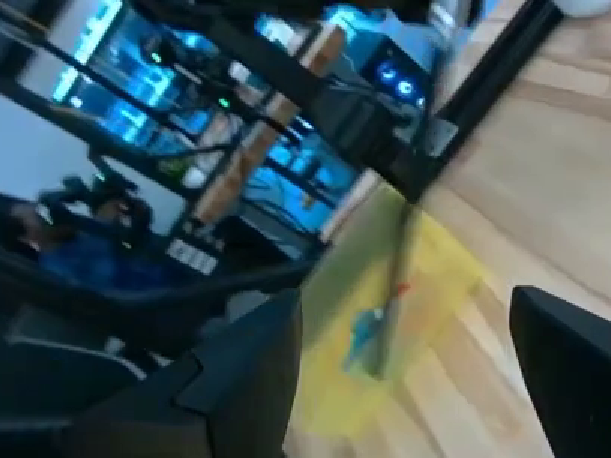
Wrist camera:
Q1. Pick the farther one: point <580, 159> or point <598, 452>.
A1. point <580, 159>

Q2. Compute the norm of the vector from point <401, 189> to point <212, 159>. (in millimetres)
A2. about 1315 mm

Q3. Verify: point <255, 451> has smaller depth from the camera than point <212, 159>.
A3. yes

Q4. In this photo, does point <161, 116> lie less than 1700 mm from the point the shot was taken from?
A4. no

